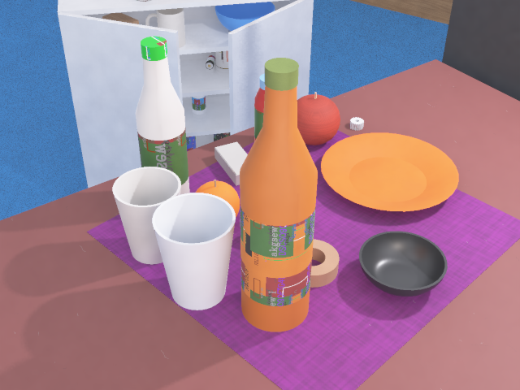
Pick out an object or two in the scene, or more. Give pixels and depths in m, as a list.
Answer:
- cup [140, 217]: 0.798 m
- bowl [402, 263]: 0.853 m

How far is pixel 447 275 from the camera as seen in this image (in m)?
0.842

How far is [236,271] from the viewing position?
2.773 feet

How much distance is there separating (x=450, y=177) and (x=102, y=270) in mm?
481

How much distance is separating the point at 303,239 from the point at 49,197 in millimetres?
1934

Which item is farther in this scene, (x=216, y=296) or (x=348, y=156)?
(x=348, y=156)

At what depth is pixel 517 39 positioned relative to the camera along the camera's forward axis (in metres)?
1.180

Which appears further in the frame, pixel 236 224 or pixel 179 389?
pixel 236 224

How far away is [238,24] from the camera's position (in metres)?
2.098

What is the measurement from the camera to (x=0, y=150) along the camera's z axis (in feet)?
8.874

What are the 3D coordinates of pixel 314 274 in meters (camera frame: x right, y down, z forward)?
(0.063, 0.091, 0.815)

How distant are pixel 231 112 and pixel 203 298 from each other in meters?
1.244

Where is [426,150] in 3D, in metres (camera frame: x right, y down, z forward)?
(0.242, -0.064, 1.027)

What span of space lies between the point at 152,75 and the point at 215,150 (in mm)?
220

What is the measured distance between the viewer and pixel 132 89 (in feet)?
6.536

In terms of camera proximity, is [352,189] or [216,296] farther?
[352,189]

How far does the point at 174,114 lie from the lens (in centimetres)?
85.3

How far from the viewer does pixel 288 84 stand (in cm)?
61.4
